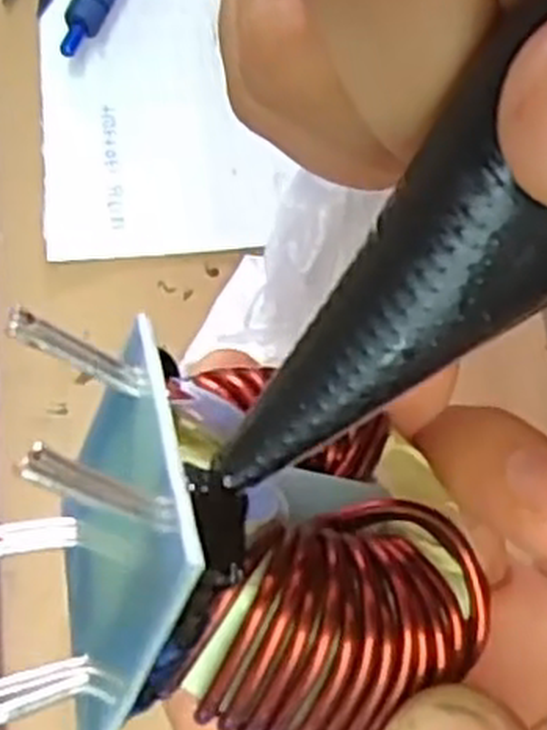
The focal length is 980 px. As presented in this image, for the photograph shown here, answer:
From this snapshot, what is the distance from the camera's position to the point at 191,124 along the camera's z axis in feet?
1.044

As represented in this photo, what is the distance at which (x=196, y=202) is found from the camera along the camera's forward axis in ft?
1.029

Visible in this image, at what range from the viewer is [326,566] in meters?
0.099

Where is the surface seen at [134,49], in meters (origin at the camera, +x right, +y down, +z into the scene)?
(-0.047, -0.107, 0.322)

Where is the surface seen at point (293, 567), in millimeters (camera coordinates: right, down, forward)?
(2, 19, 97)

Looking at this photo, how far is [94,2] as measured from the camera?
0.304m

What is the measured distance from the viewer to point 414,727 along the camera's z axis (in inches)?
3.74

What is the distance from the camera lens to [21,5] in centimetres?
31.8

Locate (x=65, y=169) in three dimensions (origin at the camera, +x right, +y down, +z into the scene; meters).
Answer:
(-0.068, -0.063, 0.312)

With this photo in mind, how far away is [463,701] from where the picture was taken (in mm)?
95

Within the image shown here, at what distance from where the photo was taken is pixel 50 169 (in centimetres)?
31.2

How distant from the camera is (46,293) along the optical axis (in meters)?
0.307
